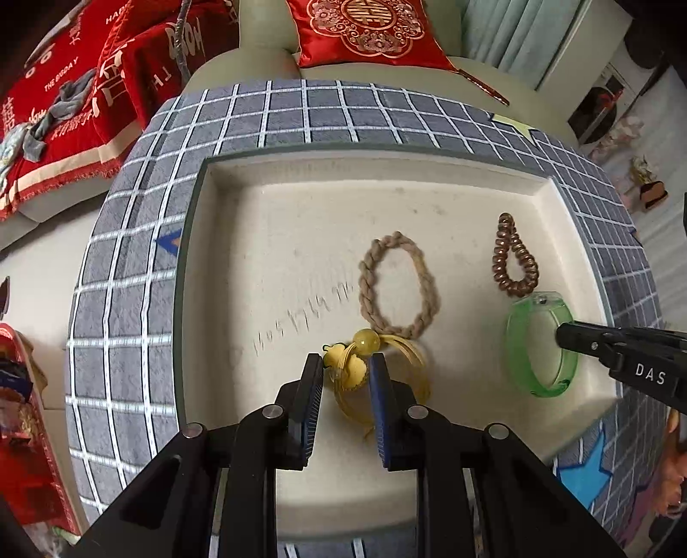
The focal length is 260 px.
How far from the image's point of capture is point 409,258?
0.527ft

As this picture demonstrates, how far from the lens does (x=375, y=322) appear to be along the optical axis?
0.14 metres

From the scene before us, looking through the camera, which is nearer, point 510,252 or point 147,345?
point 147,345

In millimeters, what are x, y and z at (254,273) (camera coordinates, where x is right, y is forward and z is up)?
(-53, 147, 12)

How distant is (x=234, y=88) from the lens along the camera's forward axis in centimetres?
21.9

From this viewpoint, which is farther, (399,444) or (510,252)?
(510,252)

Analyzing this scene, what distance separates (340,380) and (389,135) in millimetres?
208

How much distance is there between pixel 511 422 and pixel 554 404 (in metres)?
0.05

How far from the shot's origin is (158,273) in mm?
146

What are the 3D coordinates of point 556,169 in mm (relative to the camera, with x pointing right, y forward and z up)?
(283, 244, 168)

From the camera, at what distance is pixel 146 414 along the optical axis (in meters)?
0.12

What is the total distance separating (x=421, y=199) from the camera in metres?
0.18

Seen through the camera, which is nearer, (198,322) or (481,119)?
(198,322)

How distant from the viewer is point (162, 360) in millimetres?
129

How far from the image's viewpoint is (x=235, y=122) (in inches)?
7.95

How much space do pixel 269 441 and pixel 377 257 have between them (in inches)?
4.68

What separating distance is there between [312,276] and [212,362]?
0.07 m
